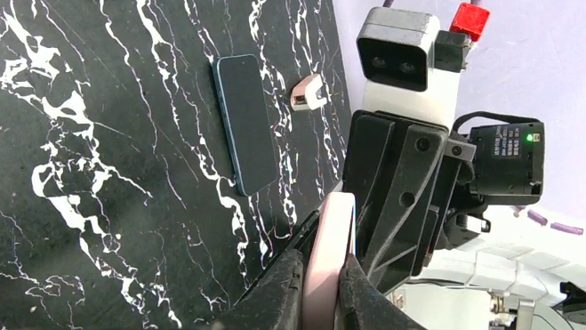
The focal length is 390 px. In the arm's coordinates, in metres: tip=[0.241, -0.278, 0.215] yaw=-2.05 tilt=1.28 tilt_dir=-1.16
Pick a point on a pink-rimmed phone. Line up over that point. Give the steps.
Pink-rimmed phone: pixel (333, 241)
Where the gripper would land: (26, 232)
Offset right in the picture ≈ -0.010 m (measured in the arm's xy plane; from this camera angle, the point appears right of the landing spot)
Offset up in the picture ≈ 0.007 m (measured in the arm's xy plane; from this camera angle, the point appears below the landing spot)
Picture right, in the arm's axes = (cos(yaw), sin(yaw)) = (cos(-2.05), sin(-2.05)) = (-0.461, -0.887)
Picture up, in the arm's axes = (-sin(yaw), cos(yaw)) = (0.887, -0.461)
Move = offset right × picture right + offset up × picture up = -0.010 × (-0.461, -0.887) + 0.007 × (0.887, -0.461) = (0.011, 0.006) m
New position = tip + move = (0.241, -0.278) + (0.011, 0.006) = (0.252, -0.272) m
Distance to move = √(0.011² + 0.006²) = 0.013 m
Lined up before moving (within 0.02 m)? 0.013 < 0.02, so yes
